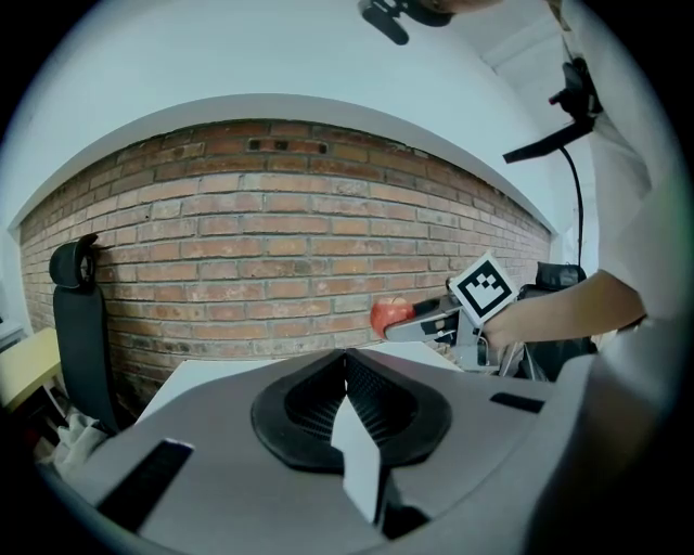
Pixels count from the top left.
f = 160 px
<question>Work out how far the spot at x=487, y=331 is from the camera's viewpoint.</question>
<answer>0.175 m</answer>
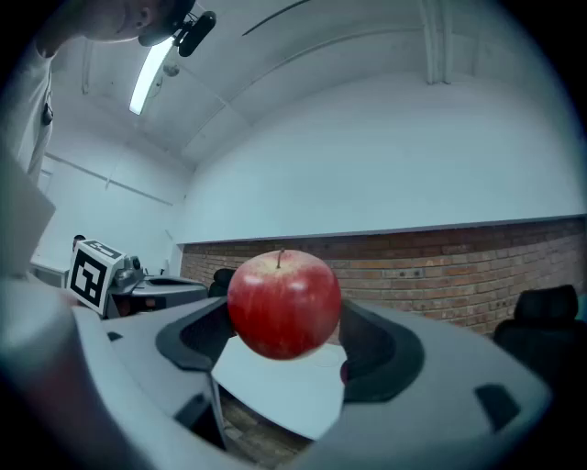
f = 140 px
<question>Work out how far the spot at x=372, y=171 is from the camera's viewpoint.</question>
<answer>0.702 m</answer>
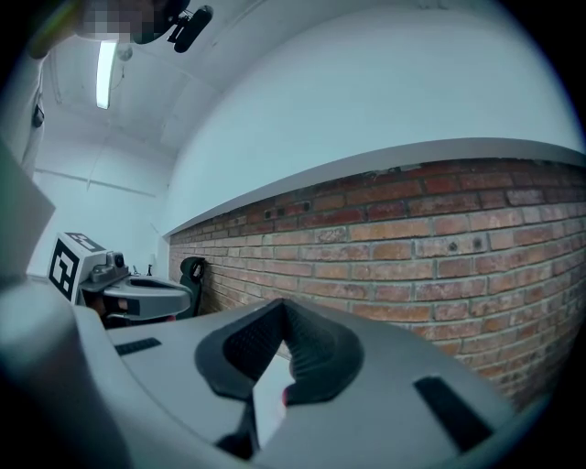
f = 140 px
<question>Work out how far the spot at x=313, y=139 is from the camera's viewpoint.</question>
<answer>0.356 m</answer>
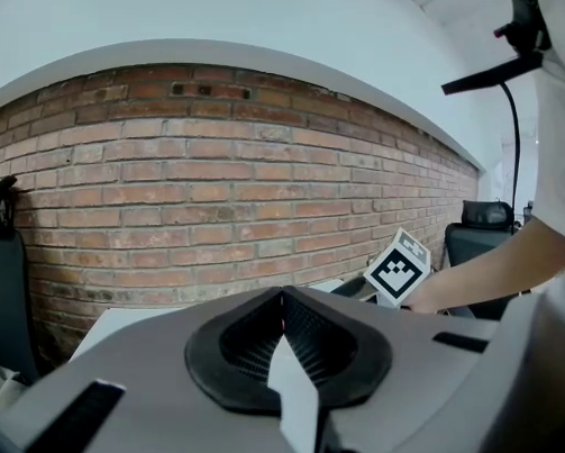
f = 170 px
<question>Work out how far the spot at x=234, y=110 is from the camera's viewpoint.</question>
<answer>0.400 m</answer>
